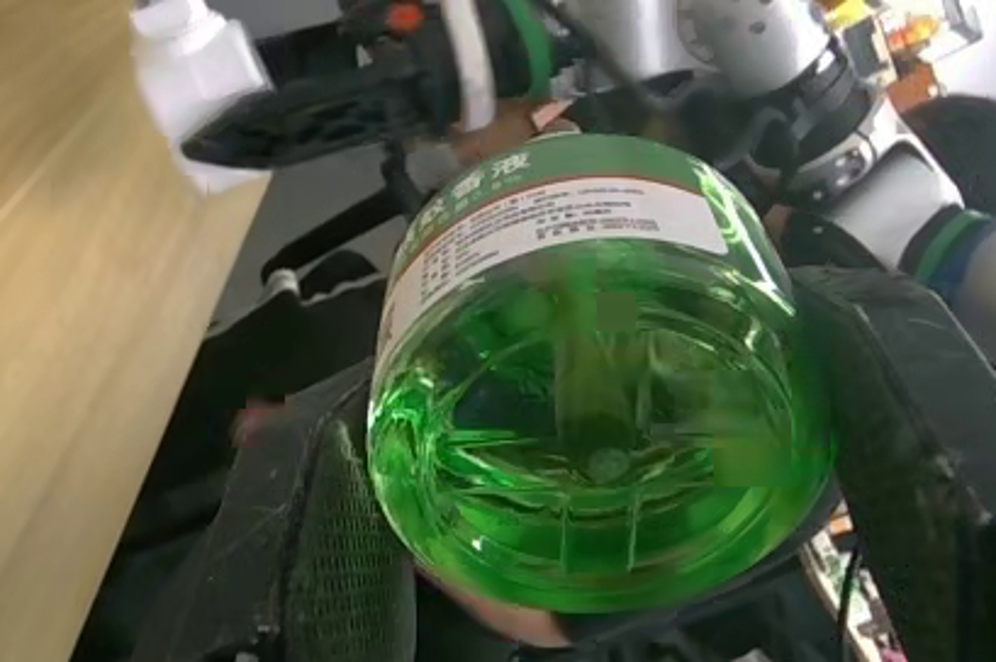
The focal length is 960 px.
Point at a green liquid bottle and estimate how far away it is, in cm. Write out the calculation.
Position in the image: (597, 424)
Endpoints: (512, 152), (648, 606)
Apparent size = √((648 - 512)² + (606 - 152)²) = 474 px
Real size ≈ 4.8 cm
Depth = focal length × real size / apparent size = 960 × 4.8 / 474 = 9.7 cm
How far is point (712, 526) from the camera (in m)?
0.092
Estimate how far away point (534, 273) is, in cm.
8.3
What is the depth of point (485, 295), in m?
0.083
